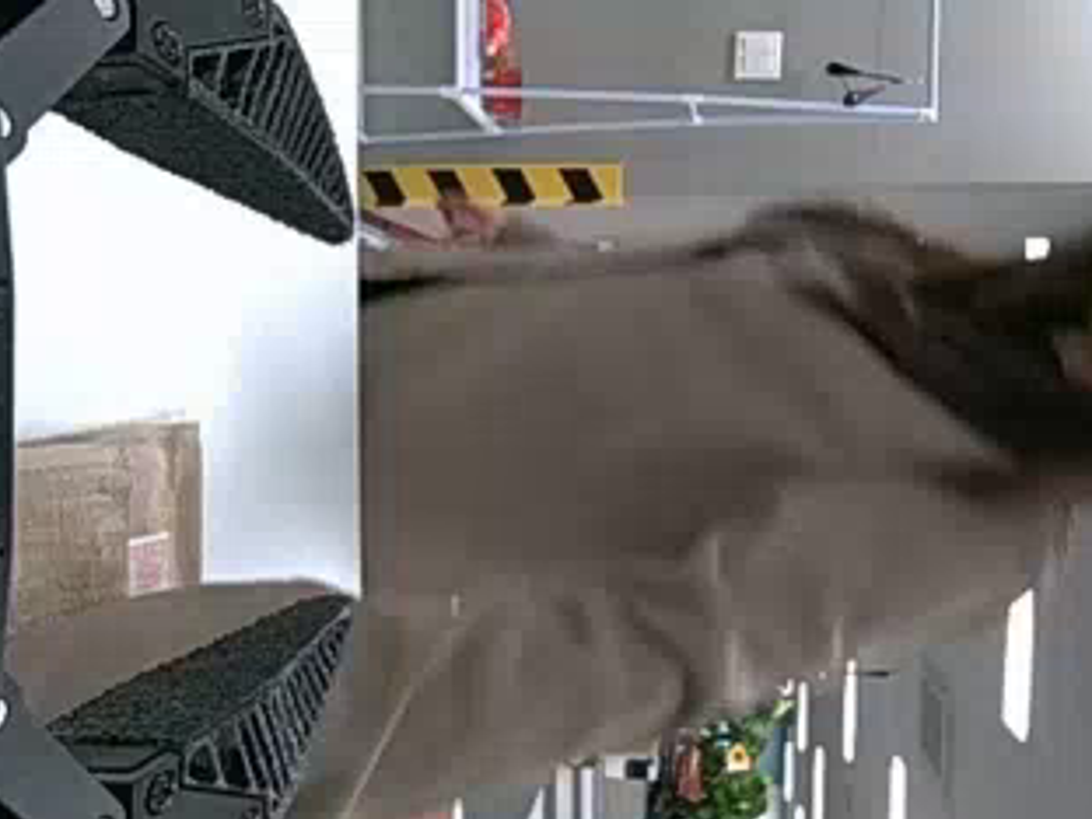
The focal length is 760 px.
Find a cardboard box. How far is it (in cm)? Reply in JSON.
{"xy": [110, 498], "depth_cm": 33.2}
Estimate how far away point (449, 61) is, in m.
2.081
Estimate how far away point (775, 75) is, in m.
2.001
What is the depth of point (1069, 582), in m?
3.491
